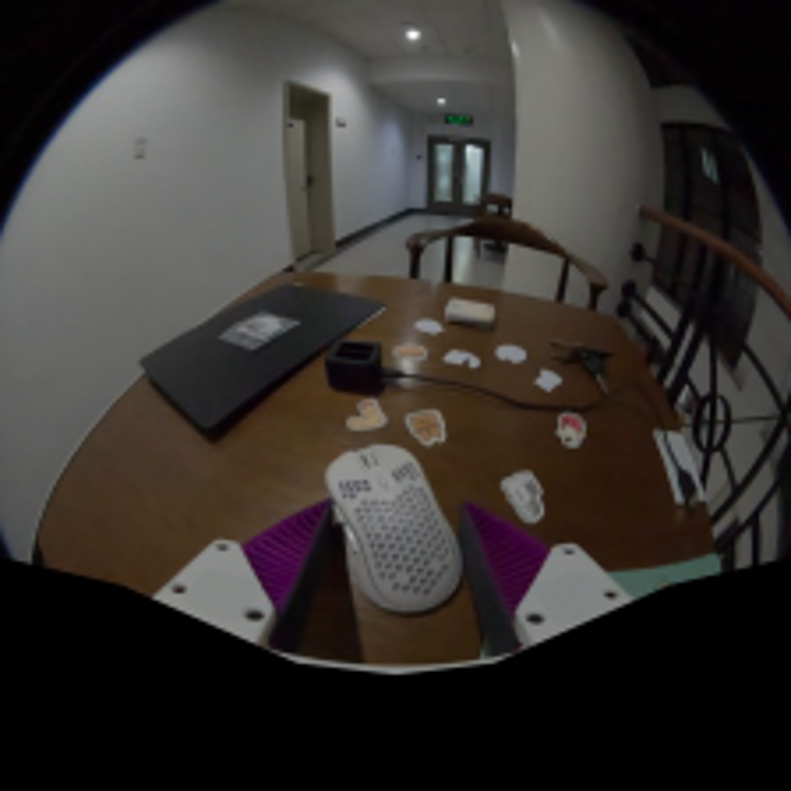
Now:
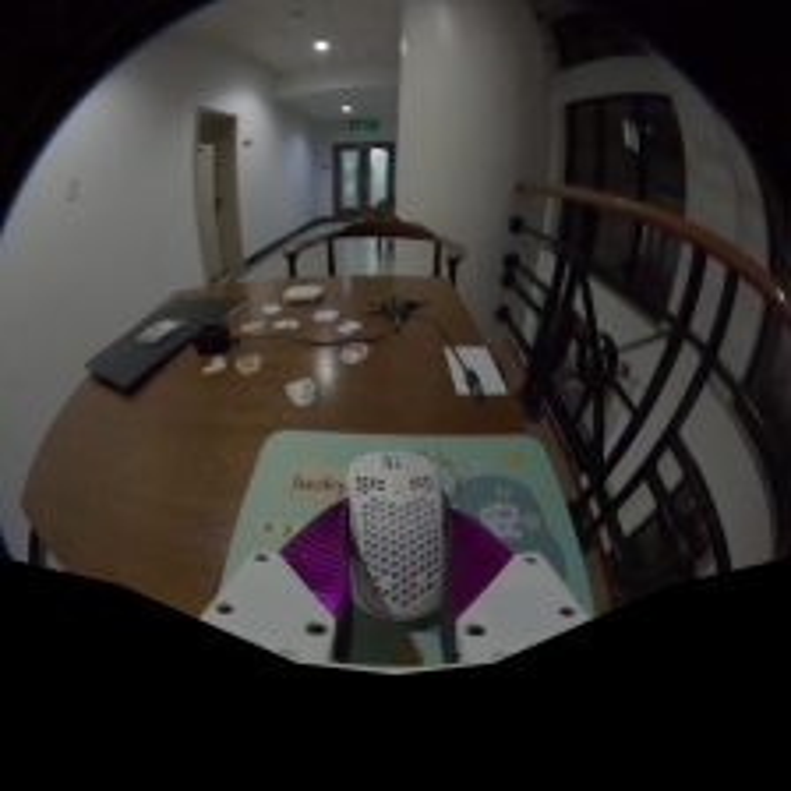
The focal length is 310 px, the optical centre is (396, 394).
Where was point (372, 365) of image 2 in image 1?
[595, 452]
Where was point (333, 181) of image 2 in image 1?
[427, 173]
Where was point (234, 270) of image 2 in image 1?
[324, 251]
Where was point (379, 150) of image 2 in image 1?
[474, 146]
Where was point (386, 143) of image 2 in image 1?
[482, 140]
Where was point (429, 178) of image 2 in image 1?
[553, 186]
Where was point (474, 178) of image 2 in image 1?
[602, 195]
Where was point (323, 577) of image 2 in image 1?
on the gripper
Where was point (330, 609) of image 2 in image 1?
on the gripper
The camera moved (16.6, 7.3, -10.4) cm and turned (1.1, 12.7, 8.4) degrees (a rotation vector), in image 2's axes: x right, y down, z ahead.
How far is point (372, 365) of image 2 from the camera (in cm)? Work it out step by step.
Match in image 1: (595, 452)
Lens distortion: too large to triangulate
Depth ≈ 38.0 cm
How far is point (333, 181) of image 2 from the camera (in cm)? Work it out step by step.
Match in image 1: (427, 173)
Lens distortion: too large to triangulate
Depth ≈ 559.2 cm
